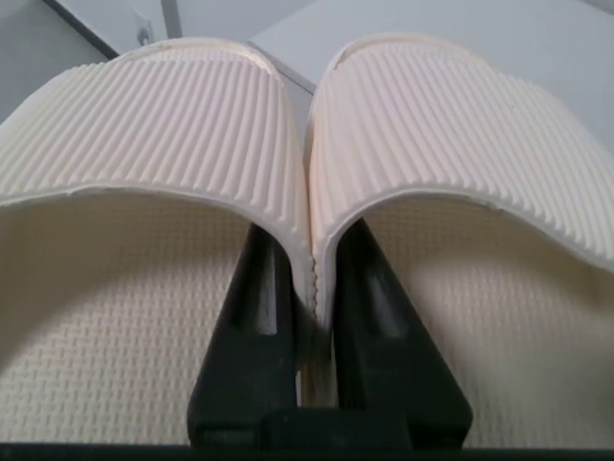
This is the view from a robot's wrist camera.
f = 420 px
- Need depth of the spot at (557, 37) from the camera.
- 43 cm
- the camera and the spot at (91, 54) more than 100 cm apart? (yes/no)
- yes
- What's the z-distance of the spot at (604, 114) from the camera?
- 37 cm
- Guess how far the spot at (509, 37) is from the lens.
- 42 cm
